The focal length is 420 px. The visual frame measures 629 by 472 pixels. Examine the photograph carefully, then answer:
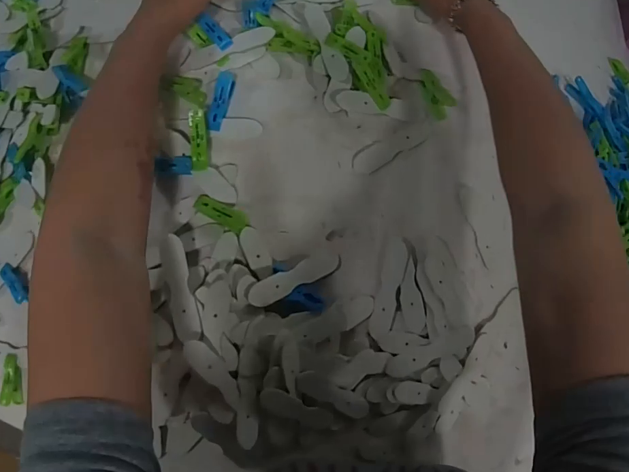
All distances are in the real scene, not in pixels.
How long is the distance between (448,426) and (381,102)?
0.319 metres

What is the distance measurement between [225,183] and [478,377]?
12.11 inches

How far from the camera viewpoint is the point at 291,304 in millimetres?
355

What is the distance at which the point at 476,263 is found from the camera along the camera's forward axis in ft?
1.295

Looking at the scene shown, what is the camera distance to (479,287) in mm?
392

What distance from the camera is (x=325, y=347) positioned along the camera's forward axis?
0.347 metres

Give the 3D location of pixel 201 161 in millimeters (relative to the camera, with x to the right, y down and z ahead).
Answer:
(-96, -65, 349)

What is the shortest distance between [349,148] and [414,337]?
0.184m

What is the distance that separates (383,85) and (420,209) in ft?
0.411

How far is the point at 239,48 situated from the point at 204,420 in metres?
0.327

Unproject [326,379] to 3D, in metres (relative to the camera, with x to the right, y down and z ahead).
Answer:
(0.012, 0.121, 0.343)

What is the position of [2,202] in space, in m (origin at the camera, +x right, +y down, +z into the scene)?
(-0.302, -0.043, 0.328)

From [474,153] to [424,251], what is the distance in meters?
0.119

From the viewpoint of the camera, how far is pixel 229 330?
1.047ft

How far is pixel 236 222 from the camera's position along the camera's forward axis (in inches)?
13.71

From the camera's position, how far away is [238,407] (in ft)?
1.005

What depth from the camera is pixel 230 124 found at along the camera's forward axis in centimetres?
37.5

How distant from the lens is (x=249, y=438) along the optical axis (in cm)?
30.9
